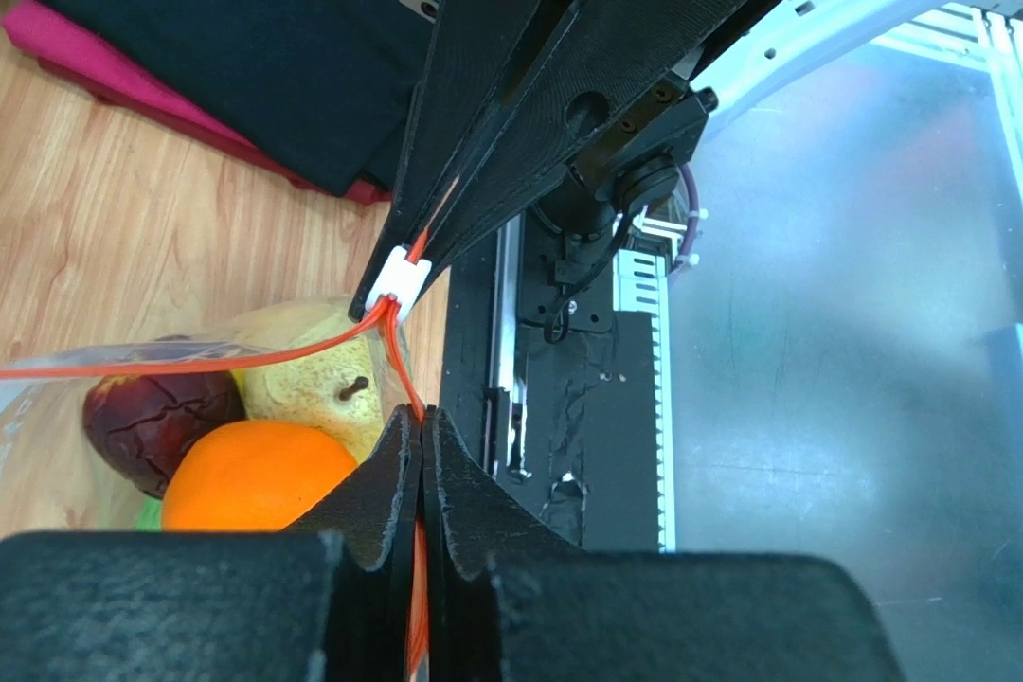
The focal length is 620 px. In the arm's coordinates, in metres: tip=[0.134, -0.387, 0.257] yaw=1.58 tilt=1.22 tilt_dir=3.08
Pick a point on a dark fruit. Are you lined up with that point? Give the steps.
Dark fruit: at (149, 413)
Going straight down, the gripper lands at: (353, 506)
Error right in the picture ~ -0.092 m
Error up in the picture ~ 0.023 m
Picture right, in the arm's axes = (cos(yaw), sin(yaw)) = (cos(1.58), sin(1.58)) = (-0.009, 1.000)
Picture up, in the arm's axes = (-sin(yaw), cos(yaw)) = (-1.000, -0.009)
Move = error right * picture right + error up * picture up = -0.092 * (-0.009, 1.000) + 0.023 * (-1.000, -0.009) = (-0.022, -0.092) m
New position = tip + move = (0.134, -0.387) + (-0.022, -0.092) = (0.112, -0.479) m
Length of the move = sqrt((-0.022)**2 + (-0.092)**2) = 0.095 m
Lined up (within 0.02 m)? 0.095 >= 0.02, so no
